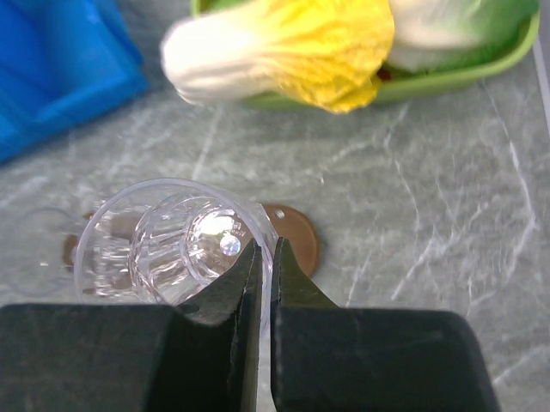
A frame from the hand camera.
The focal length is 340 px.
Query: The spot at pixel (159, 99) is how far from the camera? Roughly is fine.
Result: 46 cm
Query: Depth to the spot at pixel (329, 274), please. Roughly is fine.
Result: 39 cm
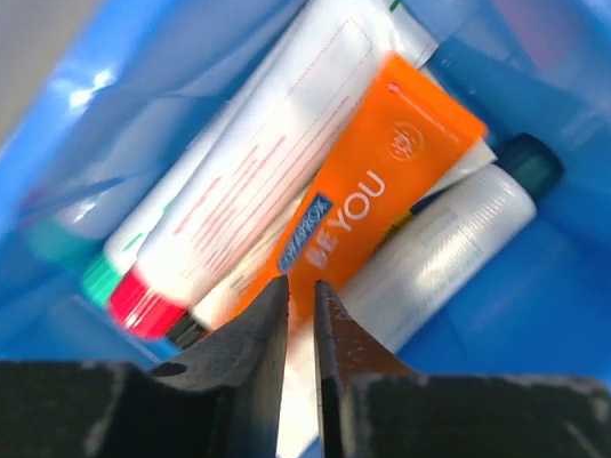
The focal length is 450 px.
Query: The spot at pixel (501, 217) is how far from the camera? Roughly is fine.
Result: 17 cm
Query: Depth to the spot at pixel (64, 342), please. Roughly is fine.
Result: 21 cm
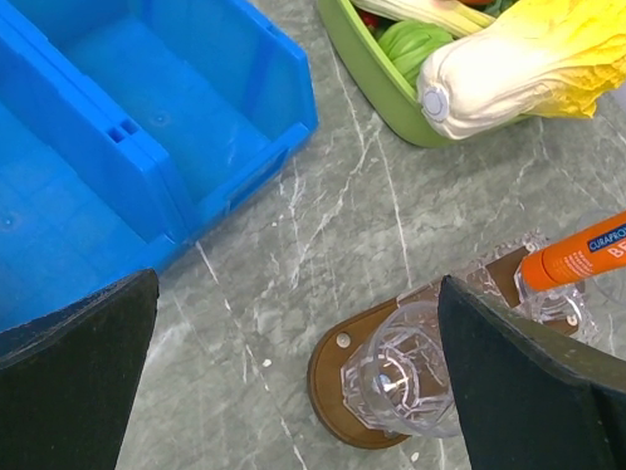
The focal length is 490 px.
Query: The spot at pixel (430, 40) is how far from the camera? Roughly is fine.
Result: 44 cm
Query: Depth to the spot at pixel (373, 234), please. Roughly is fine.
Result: 47 cm
